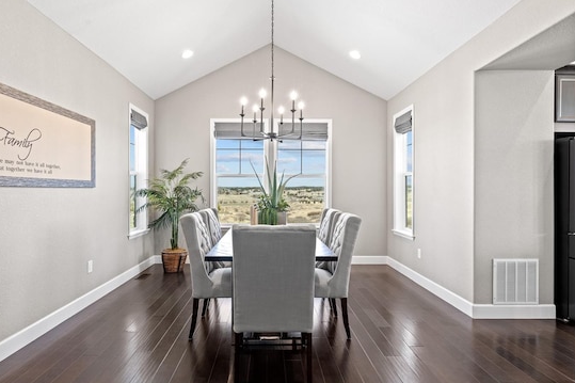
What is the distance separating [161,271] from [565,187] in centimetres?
489

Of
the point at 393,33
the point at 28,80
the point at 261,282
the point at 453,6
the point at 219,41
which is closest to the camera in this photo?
the point at 261,282

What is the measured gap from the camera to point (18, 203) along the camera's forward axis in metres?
2.96

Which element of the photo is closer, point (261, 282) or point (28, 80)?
point (261, 282)

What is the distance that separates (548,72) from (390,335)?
280 cm

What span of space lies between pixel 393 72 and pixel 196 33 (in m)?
2.54

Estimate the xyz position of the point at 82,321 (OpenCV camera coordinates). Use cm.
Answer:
(-182, 115, 359)

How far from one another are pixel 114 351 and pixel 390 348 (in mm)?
2019

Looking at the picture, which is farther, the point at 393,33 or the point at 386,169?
the point at 386,169

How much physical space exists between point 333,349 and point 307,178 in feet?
12.4

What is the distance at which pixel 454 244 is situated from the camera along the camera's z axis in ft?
14.2

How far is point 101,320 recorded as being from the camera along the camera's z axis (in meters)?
3.63

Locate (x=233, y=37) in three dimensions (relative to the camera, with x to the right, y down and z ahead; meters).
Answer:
(-0.74, -2.07, 5.57)

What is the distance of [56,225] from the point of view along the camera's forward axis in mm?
3454

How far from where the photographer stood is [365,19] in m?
4.49

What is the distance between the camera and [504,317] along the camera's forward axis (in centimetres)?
391

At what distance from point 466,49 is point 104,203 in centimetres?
407

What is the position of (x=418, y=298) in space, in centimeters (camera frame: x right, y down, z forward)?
(143, 116, 460)

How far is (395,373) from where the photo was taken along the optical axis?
267cm

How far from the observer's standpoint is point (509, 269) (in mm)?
3924

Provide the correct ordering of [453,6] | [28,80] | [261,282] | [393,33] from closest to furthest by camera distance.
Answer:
[261,282], [28,80], [453,6], [393,33]

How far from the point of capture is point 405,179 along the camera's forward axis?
6.28m

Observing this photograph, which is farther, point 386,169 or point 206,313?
point 386,169
